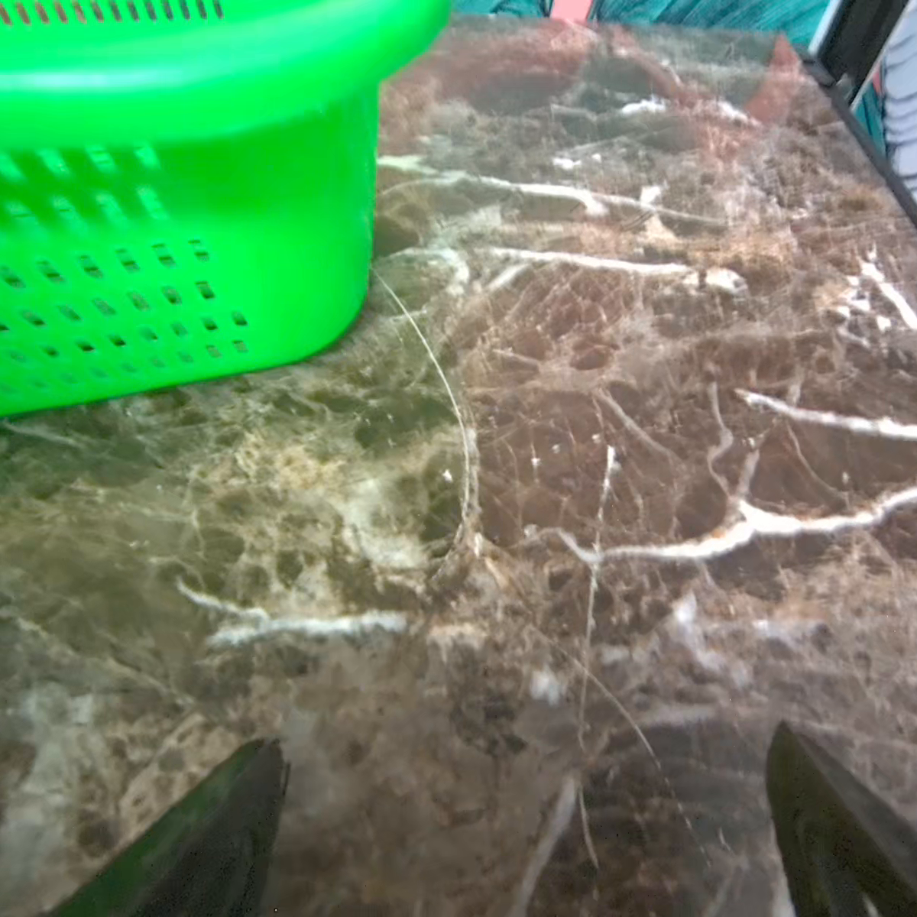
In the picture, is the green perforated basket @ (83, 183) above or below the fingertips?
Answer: above
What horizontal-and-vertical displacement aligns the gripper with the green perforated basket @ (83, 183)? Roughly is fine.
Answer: 8 centimeters left and 9 centimeters up
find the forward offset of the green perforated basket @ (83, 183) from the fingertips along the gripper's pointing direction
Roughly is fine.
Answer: 5 centimeters
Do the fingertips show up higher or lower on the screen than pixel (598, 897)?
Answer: higher
